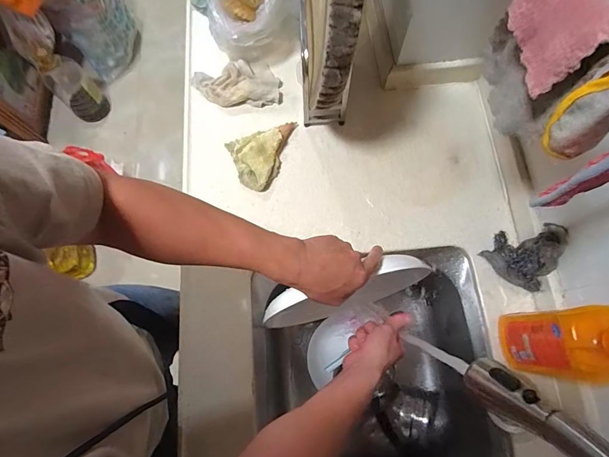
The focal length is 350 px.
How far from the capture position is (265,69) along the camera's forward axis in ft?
2.42

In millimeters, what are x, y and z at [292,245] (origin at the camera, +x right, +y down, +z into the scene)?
(-15, 20, 410)

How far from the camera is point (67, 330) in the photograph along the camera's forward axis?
0.27 meters

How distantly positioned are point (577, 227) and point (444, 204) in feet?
0.66

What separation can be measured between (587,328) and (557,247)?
0.15 meters

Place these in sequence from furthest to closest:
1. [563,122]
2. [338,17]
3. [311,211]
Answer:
[311,211] > [338,17] > [563,122]

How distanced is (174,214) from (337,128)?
16.67 inches

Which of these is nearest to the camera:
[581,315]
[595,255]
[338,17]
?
[338,17]

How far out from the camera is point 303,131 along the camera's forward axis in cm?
69.1

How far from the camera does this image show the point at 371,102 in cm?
72.7

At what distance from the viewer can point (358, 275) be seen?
17.05 inches

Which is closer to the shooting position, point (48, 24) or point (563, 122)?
point (563, 122)

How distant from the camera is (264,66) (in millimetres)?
747

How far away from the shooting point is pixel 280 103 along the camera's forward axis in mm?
716

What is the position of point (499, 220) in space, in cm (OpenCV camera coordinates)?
(35.3, -1.5, 63.2)

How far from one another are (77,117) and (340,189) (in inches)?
60.36

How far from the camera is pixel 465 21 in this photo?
23.35 inches

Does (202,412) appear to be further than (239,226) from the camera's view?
Yes

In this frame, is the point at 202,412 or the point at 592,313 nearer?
the point at 592,313

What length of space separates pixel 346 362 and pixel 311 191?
1.006 ft

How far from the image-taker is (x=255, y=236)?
1.295 feet

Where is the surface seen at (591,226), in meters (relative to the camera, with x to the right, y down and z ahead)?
(0.393, -0.003, 0.479)

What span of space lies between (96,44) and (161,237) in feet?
5.65
